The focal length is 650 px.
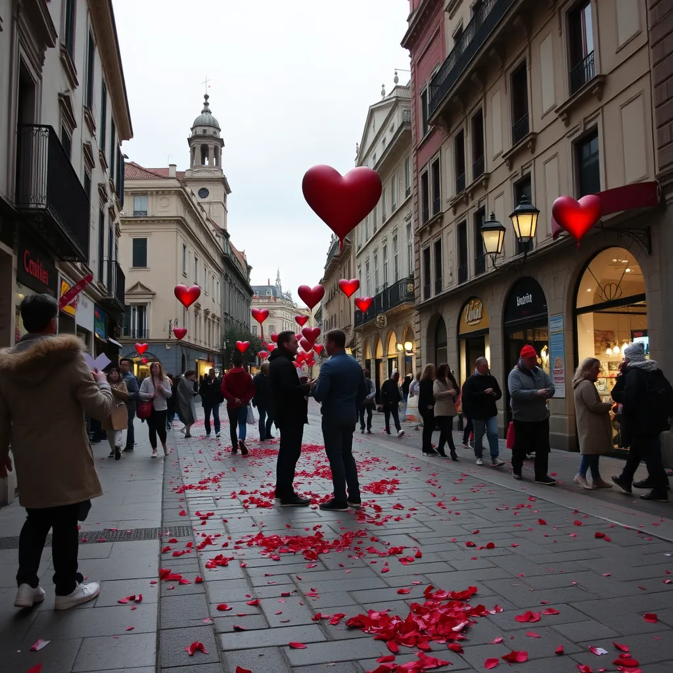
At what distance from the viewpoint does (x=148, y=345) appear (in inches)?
1804

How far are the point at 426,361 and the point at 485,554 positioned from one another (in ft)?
58.9

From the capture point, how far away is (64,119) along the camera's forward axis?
43.3 ft

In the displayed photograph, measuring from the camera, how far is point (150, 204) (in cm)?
4716

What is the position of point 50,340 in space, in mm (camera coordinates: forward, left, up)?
(3781, 1663, -21)

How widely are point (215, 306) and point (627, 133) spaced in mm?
55609

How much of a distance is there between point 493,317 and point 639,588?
42.9ft

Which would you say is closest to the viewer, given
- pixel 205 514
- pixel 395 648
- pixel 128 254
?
pixel 395 648

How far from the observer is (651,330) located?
1045cm

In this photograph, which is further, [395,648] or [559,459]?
[559,459]

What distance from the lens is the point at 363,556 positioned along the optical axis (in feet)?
16.8

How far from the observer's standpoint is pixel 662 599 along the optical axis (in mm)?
4047

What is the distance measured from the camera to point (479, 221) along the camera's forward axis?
1861 cm

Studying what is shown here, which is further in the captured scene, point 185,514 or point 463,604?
point 185,514

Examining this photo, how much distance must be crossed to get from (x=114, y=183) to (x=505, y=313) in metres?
13.9

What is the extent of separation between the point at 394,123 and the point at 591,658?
32.4m

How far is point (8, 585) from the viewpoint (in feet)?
14.4

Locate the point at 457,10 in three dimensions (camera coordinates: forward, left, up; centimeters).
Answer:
(2039, -378, 1023)

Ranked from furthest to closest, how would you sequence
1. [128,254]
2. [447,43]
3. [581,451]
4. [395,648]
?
[128,254], [447,43], [581,451], [395,648]

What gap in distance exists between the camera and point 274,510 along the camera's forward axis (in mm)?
6941

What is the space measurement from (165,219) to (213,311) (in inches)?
659

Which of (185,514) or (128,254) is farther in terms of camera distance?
(128,254)

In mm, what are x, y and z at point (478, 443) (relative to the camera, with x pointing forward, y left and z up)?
(11023, -2399, -1809)
